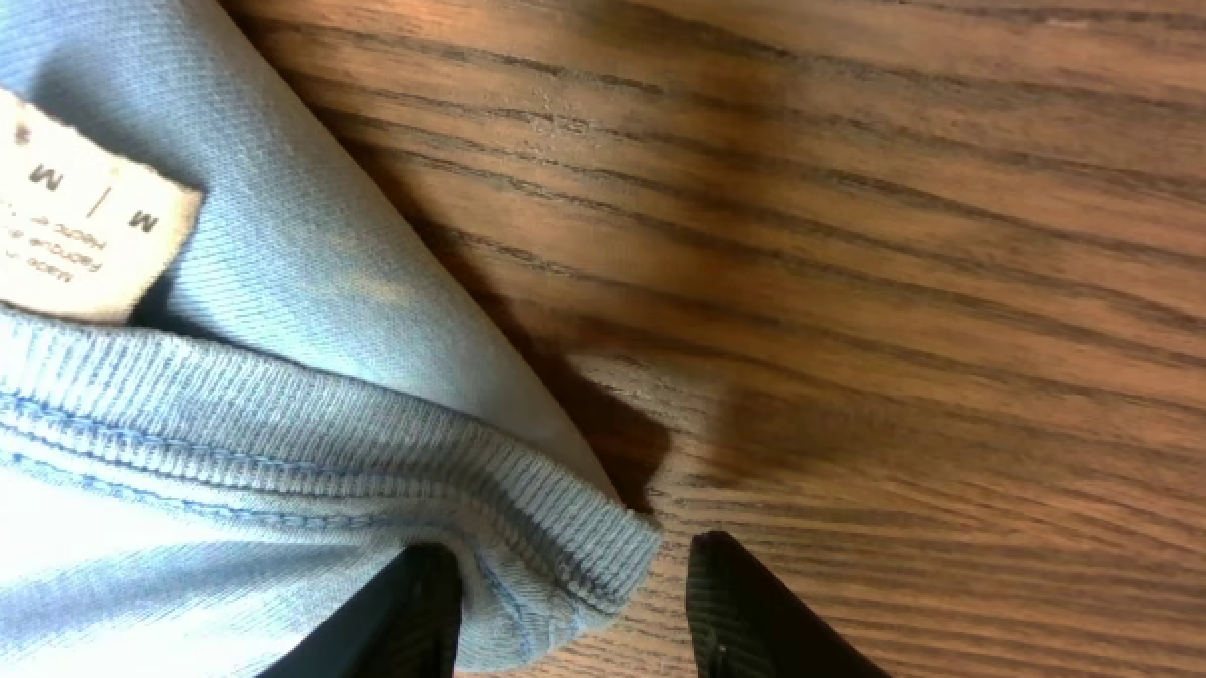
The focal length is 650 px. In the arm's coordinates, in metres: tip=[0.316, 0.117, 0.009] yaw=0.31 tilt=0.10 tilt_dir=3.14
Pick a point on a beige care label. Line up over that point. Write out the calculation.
Beige care label: pixel (70, 223)
Where the gripper would land: (576, 533)
Offset right in the picture: about -0.067 m
Offset up in the picture: about 0.049 m
Picture right, in the arm's axes = (cos(yaw), sin(yaw)) = (cos(0.31), sin(0.31)) = (0.952, 0.305)
Picture up, in the arm's axes = (-sin(yaw), cos(yaw)) = (-0.305, 0.952)
Move = offset right * picture right + offset up * picture up = -0.067 * (0.952, 0.305) + 0.049 * (-0.305, 0.952) = (-0.079, 0.026) m
Goal = tip + move = (0.316, 0.117) + (-0.079, 0.026) = (0.237, 0.143) m
Length of the move = sqrt((-0.079)^2 + 0.026^2) = 0.083 m
Lined up to begin with (within 0.02 m)? 0.083 >= 0.02, so no
